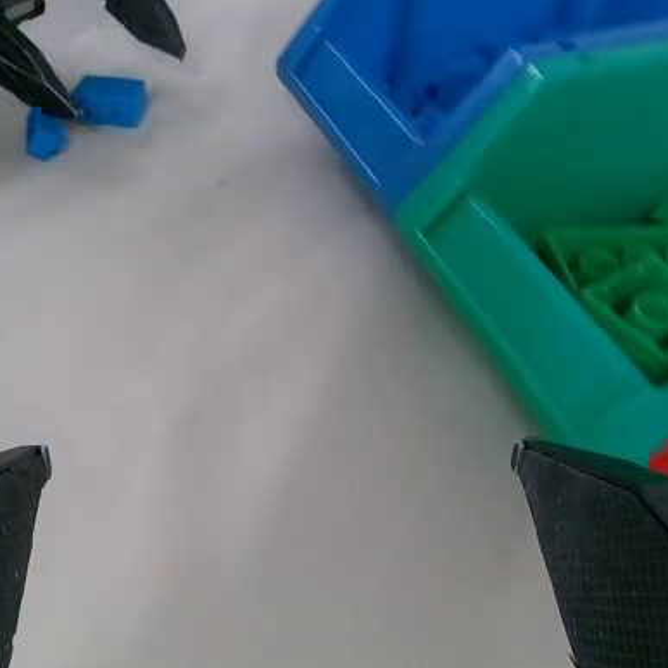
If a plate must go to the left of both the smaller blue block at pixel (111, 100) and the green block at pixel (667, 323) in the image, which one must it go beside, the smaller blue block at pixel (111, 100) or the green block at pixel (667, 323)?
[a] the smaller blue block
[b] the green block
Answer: [a]
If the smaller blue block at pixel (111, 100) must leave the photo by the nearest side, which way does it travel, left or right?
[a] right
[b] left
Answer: [b]
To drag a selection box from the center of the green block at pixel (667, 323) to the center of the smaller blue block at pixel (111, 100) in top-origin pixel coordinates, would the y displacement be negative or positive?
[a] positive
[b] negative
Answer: [b]
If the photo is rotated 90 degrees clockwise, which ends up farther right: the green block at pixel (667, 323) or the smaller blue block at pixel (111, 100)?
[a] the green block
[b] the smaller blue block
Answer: [b]
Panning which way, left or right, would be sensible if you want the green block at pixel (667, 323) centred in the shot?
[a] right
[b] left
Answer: [a]
